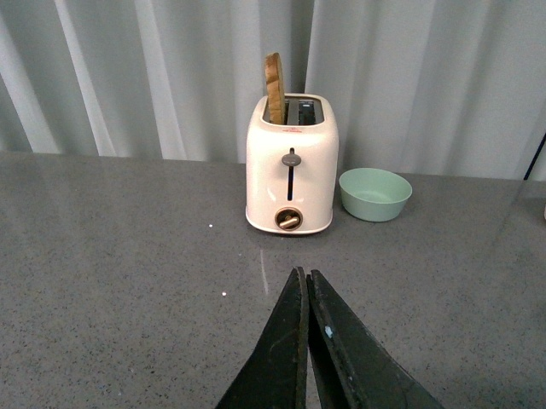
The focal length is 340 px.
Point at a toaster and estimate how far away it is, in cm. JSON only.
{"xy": [291, 157], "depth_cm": 41.9}
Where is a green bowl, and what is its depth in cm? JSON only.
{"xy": [376, 195], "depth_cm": 62.4}
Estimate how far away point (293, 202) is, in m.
0.470
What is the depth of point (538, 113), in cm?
62.4
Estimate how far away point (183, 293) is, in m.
0.422
